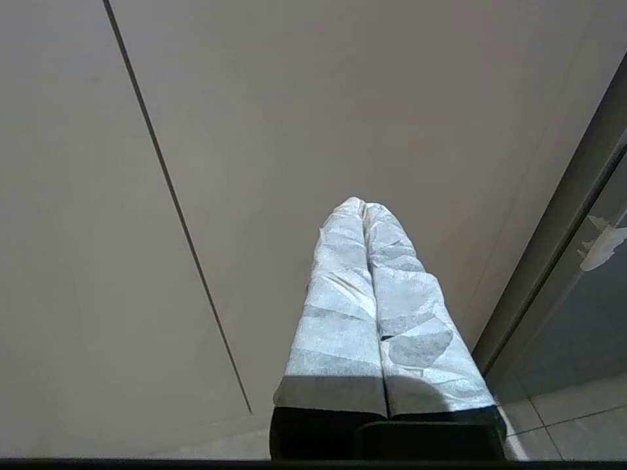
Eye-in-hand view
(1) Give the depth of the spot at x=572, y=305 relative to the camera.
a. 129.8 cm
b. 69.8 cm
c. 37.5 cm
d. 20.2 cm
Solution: b
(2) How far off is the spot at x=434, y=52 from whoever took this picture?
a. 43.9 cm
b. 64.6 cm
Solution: a
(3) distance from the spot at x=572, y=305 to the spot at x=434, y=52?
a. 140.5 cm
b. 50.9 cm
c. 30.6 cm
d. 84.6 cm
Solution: b
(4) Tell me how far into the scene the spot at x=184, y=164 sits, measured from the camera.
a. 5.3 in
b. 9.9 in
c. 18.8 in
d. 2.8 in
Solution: c
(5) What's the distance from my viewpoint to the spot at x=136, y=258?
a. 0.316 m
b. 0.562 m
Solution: b
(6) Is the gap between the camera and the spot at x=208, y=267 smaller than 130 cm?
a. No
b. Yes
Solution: b
